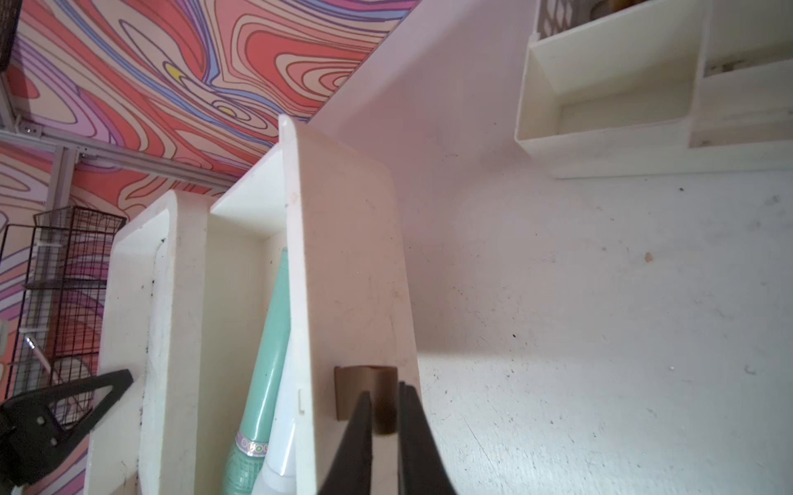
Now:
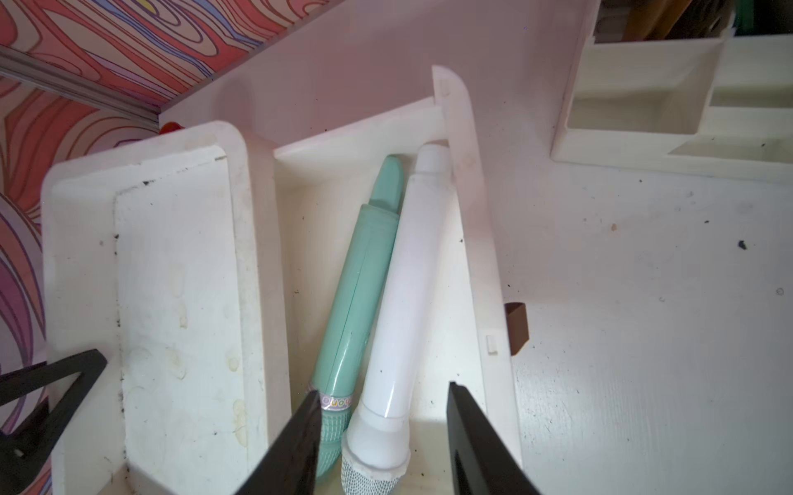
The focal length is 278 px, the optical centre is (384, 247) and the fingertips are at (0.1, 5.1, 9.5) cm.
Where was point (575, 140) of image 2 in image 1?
[543, 152]
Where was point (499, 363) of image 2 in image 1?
[305, 424]
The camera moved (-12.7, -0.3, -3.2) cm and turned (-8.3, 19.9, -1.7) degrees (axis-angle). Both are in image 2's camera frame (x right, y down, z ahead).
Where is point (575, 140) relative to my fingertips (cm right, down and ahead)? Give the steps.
In image 1: (543, 152)
Lens distortion: small
Without the rotation = (543, 152) rotated by (8.3, -19.9, 1.7) degrees = (440, 123)
Disparity in x = 440 − 575 = -135 px
Pixels from centre = 440 − 384 = 56 px
Depth = (focal length × move right − pixels from centre × move ahead) ÷ disparity = (278 × (-12.7) − 56 × (-3.2)) ÷ (-135) = (-3530.6 − (-179.2)) ÷ (-135) = -3351.4 ÷ (-135) = 24.8 cm
Right of the camera ≈ 17.1 cm
Down from the camera ≈ -8.9 cm
From the fingertips = (right, down, depth) − fingertips = (17.1, -8.9, 24.8) − (0.1, 5.1, 9.5) = (17.0, -14.0, 15.3) cm
If I closed now, would that point be between the fingertips? no
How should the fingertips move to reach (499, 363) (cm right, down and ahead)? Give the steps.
In image 1: (305, 424)
Lens distortion: small
Without the rotation = (305, 424) rotated by (8.3, -19.9, 1.7) degrees = (191, 393)
Disparity in x = 191 − 499 = -308 px
Pixels from centre = 191 − 384 = -193 px
Depth = (focal length × move right − pixels from centre × move ahead) ÷ disparity = (278 × (-12.7) − (-193) × (-3.2)) ÷ (-308) = (-3530.6 − 617.6) ÷ (-308) = -4148.2 ÷ (-308) = 13.5 cm
Right of the camera ≈ 5.6 cm
Down from the camera ≈ 5.3 cm
From the fingertips = (right, down, depth) − fingertips = (5.6, 5.3, 13.5) − (0.1, 5.1, 9.5) = (5.5, 0.2, 4.0) cm
If I closed now, would that point be between the fingertips? no
